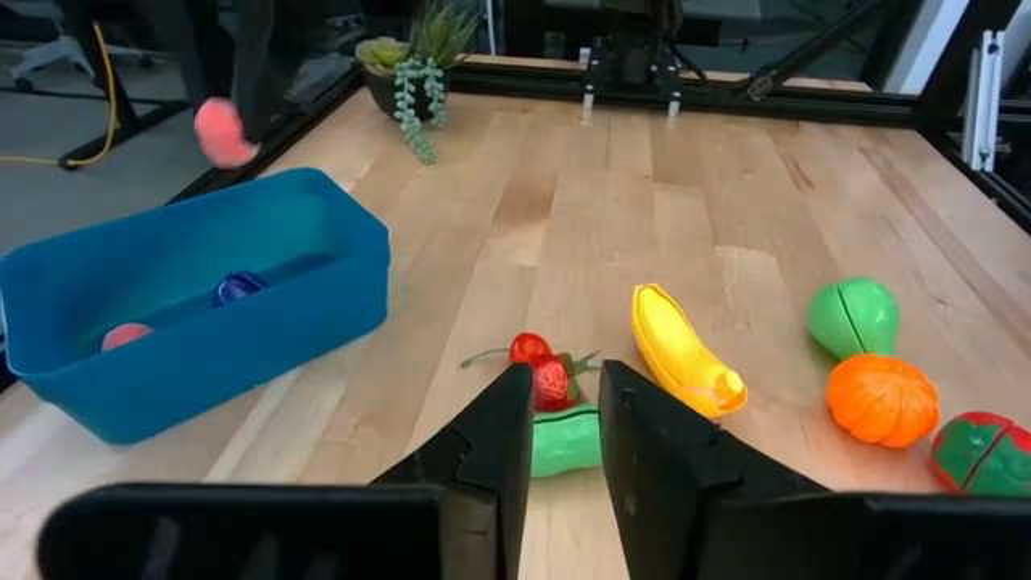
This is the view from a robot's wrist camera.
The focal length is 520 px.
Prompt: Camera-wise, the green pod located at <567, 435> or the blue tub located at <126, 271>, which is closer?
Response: the green pod

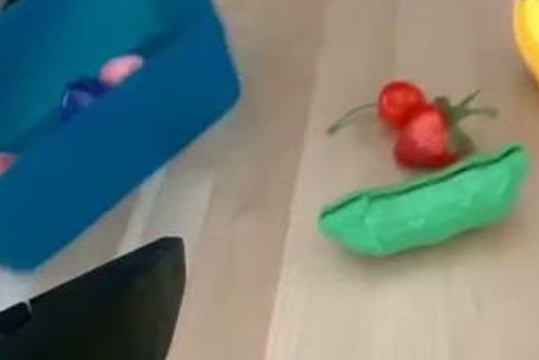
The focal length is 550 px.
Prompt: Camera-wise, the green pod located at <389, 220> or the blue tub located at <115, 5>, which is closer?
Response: the green pod

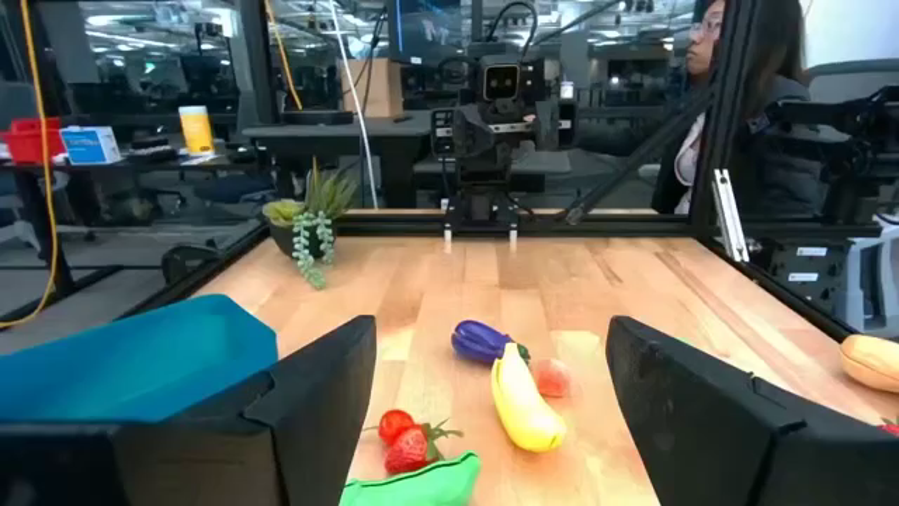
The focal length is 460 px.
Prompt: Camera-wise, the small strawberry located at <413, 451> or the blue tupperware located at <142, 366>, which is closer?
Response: the small strawberry

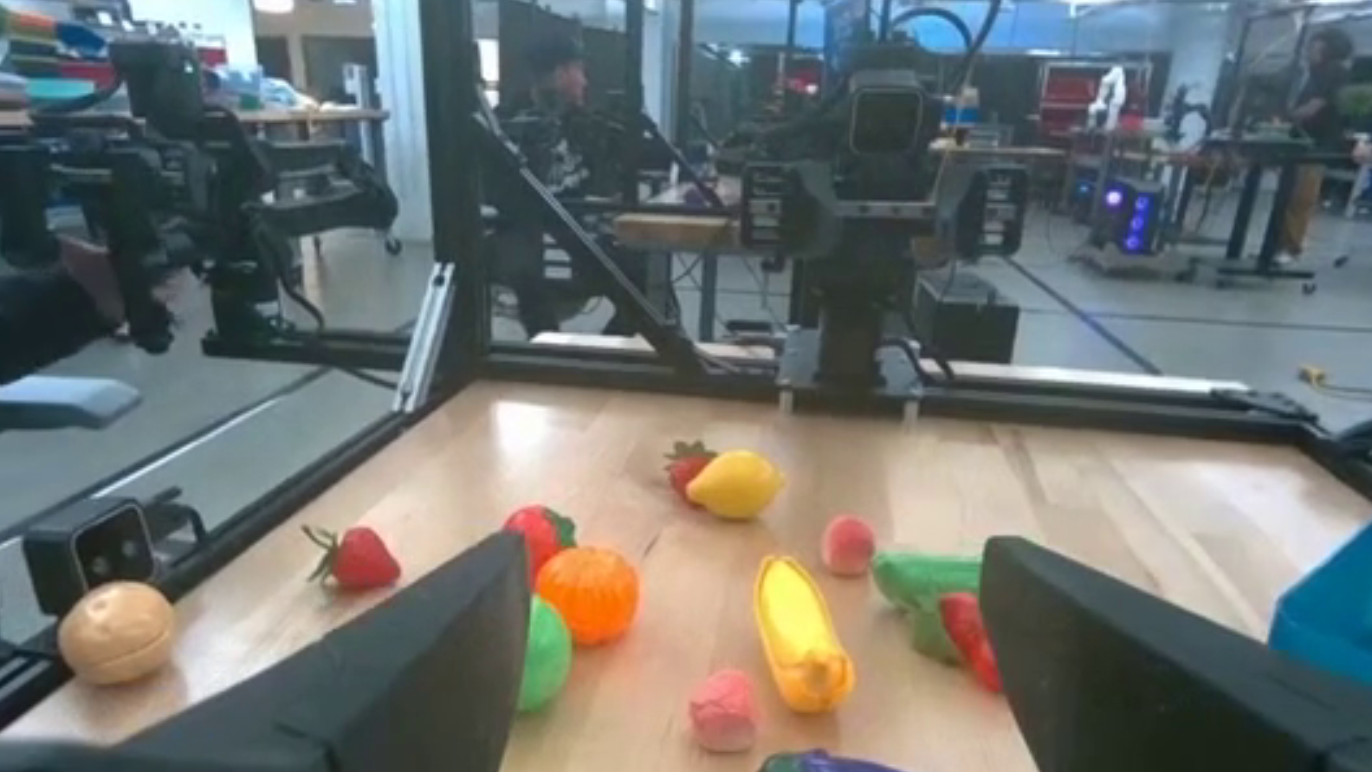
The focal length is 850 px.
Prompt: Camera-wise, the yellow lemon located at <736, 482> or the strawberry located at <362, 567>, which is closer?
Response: the strawberry

